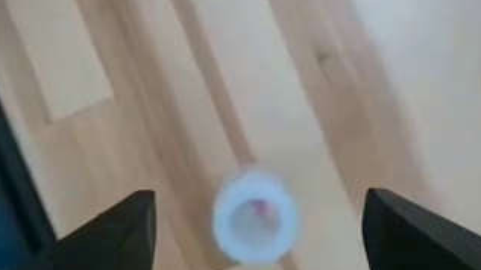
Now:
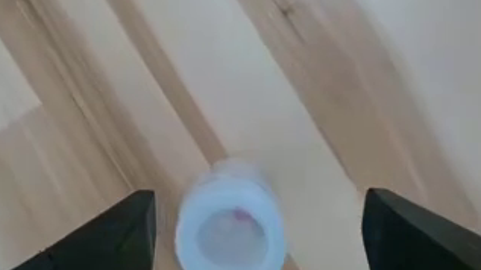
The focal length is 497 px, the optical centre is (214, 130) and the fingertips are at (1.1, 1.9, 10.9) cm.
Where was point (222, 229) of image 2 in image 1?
[250, 214]
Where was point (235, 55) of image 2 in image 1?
[275, 85]
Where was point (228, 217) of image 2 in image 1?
[255, 206]
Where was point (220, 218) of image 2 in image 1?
[249, 206]
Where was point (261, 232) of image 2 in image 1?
[279, 222]
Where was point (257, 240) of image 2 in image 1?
[274, 226]
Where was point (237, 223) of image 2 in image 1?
[262, 211]
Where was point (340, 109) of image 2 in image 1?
[350, 142]
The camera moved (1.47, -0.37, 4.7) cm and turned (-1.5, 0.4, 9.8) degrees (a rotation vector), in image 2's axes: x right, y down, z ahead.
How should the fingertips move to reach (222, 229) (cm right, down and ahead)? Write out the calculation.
In image 1: (250, 214)
Lens distortion: small
With the camera's turn undone = (250, 214) rotated by (1.5, -0.4, -9.8) degrees = (259, 194)
Parallax in x = 259 - 222 = 37 px
Pixels from centre = 259 - 214 = 45 px
Depth = (focal length * move right - pixels from centre * move ahead) / parallax = (497 * 1.47 - 45 * 4.7) / 37 = (730.59 - 211.5) / 37 = 519.09 / 37 = 14.0 cm
Right of the camera = (x - centre x) * depth / focal length = (222 - 214) * 14.0 / 497 = 0.2 cm
Down from the camera = (y - centre y) * depth / focal length = (229 - 130) * 14.0 / 497 = 2.8 cm
From the fingertips = (right, down, depth) - fingertips = (0.2, 2.8, 14.0) - (1.1, 1.9, 10.9) = (-0.9, 0.9, 3.1) cm
Between the fingers? no
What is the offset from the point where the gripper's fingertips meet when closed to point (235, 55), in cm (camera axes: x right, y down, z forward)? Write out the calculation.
In image 1: (275, 85)
Lens distortion: small
With the camera's turn undone = (275, 85) rotated by (1.5, -0.4, -9.8) degrees = (262, 62)
Parallax in x = 262 - 235 = 27 px
Pixels from centre = 262 - 214 = 48 px
Depth = (focal length * move right - pixels from centre * move ahead) / parallax = (497 * 1.47 - 48 * 4.7) / 27 = (730.59 - 225.6) / 27 = 504.99 / 27 = 18.7 cm
Right of the camera = (x - centre x) * depth / focal length = (235 - 214) * 18.7 / 497 = 0.8 cm
Down from the camera = (y - centre y) * depth / focal length = (55 - 130) * 18.7 / 497 = -2.8 cm
From the fingertips = (right, down, depth) - fingertips = (0.8, -2.8, 18.7) - (1.1, 1.9, 10.9) = (-0.3, -4.7, 7.8) cm
Between the fingers? no
